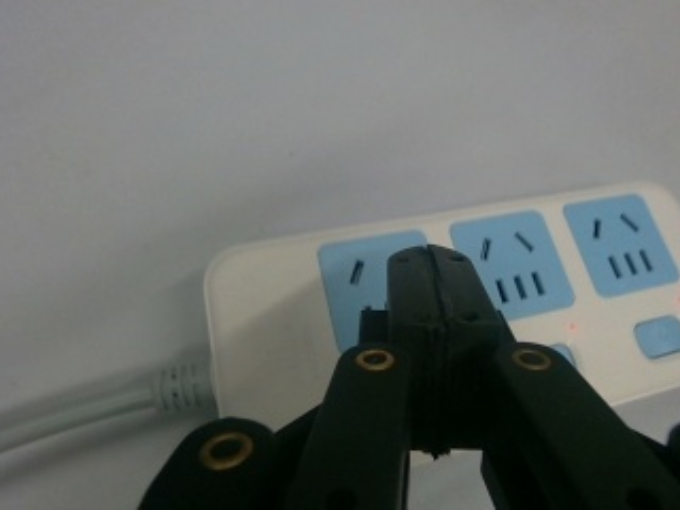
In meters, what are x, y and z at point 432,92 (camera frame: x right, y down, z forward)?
(0.041, -0.073, 0.203)

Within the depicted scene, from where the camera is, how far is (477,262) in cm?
14.1

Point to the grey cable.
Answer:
[62,411]

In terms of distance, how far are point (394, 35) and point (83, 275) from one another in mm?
164

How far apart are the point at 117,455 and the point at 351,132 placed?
140 mm

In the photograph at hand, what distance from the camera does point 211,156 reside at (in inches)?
7.19

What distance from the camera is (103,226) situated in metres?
0.17

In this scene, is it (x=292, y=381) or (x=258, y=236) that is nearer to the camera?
(x=292, y=381)

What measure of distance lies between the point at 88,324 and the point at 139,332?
16 millimetres

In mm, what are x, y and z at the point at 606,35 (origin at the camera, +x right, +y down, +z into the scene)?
(139, -115, 227)

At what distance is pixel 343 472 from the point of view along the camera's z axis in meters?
0.05

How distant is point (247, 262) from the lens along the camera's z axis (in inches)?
5.34

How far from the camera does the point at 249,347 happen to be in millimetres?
126

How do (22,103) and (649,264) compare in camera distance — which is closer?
(649,264)

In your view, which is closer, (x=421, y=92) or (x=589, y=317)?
(x=589, y=317)

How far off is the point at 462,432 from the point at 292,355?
6.2 cm

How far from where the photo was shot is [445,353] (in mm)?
73

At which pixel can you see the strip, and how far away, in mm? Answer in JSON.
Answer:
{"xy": [615, 264], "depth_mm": 146}

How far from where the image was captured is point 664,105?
0.21m
